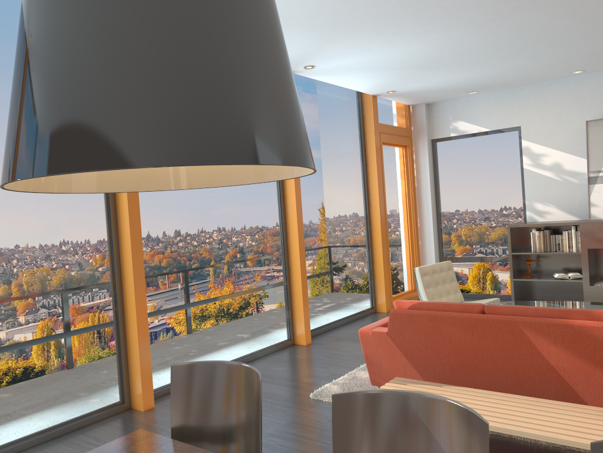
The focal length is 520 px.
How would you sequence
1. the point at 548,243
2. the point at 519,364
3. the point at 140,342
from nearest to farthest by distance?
the point at 519,364 < the point at 140,342 < the point at 548,243

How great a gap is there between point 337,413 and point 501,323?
1.99m

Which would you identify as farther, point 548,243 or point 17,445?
point 548,243

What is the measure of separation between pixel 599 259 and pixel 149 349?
5.51 meters

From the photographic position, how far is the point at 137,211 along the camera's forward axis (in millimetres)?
4304

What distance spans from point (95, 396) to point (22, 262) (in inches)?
48.1

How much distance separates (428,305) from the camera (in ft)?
11.8

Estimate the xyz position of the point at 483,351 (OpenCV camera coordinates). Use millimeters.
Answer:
(1162, 826, 3341)

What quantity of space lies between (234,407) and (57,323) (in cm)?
250

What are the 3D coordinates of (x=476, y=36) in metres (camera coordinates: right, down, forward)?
(1.73, -1.83, 5.17)

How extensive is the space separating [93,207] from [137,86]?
3.75m

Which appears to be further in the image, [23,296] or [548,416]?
[23,296]

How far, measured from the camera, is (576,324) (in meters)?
2.97

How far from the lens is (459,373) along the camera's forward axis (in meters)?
3.48

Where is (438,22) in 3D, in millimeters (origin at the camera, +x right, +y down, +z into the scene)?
(1234, -1792, 4705)

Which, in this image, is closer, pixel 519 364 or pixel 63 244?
pixel 519 364

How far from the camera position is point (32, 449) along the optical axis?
3.67 metres

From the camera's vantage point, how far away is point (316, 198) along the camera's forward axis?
6.65m

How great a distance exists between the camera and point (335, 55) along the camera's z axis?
18.0ft

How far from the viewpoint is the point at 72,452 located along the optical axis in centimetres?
357

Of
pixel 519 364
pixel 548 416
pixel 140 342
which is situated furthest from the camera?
pixel 140 342

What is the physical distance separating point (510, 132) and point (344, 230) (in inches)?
119

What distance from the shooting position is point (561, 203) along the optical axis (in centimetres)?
741
